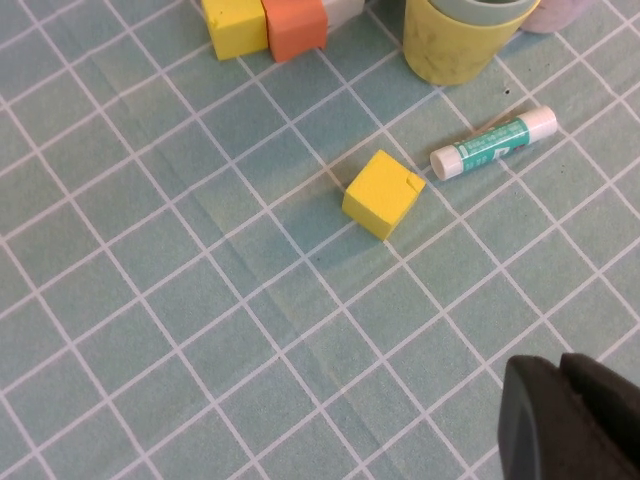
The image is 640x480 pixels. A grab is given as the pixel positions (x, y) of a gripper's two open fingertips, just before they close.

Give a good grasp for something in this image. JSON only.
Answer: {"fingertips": [[343, 175], [416, 229]]}

